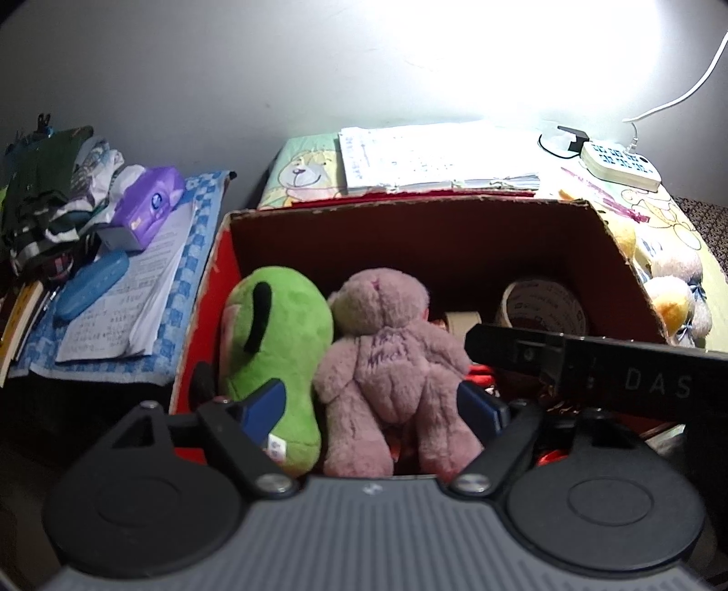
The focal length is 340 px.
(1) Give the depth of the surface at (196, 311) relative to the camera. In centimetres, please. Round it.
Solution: 18 centimetres
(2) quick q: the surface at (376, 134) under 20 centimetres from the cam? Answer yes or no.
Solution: no
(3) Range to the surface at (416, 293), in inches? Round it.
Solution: 9 inches
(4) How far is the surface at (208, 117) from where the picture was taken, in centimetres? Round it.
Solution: 54 centimetres
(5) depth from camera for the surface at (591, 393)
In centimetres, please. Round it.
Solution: 9 centimetres
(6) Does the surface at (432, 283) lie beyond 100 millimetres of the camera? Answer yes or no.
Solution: yes
